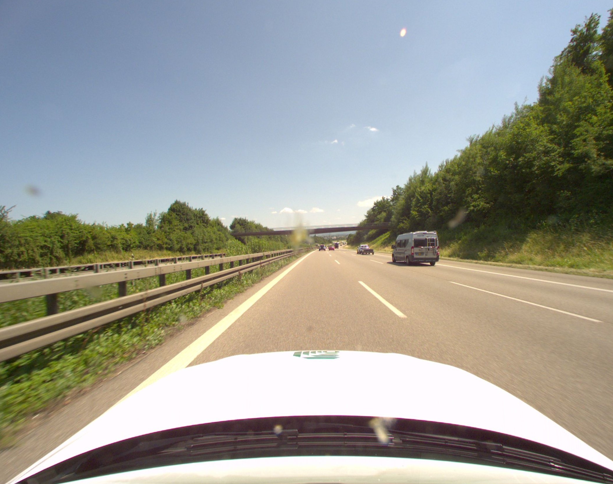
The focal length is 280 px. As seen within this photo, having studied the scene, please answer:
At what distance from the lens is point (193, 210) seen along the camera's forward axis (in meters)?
66.9

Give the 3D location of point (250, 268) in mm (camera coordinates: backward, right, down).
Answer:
(-13232, -2569, 1235)

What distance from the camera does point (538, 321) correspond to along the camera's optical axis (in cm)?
535

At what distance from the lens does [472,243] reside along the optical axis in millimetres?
31607

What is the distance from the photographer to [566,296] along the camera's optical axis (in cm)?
784

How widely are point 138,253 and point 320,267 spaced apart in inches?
1329

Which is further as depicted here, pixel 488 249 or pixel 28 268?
pixel 488 249

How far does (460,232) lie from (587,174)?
602 inches

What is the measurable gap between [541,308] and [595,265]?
13.8m

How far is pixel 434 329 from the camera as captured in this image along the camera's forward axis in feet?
16.2

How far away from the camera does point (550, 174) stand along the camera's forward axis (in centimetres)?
2399

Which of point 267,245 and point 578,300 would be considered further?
point 267,245

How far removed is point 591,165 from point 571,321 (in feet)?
68.8

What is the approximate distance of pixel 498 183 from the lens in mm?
30474

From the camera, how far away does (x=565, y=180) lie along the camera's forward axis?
23.6 m

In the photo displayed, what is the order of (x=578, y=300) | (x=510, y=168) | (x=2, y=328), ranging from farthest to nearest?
(x=510, y=168) → (x=578, y=300) → (x=2, y=328)

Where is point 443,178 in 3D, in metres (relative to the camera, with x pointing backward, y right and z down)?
(-57.17, 28.01, -12.83)

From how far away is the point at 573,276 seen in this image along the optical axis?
40.8 feet

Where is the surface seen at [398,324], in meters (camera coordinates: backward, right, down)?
(-5.32, 1.74, 1.54)

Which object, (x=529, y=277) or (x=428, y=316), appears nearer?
(x=428, y=316)

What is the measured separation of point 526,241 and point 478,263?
20.9 ft

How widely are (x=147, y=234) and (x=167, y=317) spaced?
45.7 meters

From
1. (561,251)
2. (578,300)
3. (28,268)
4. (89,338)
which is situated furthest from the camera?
(561,251)
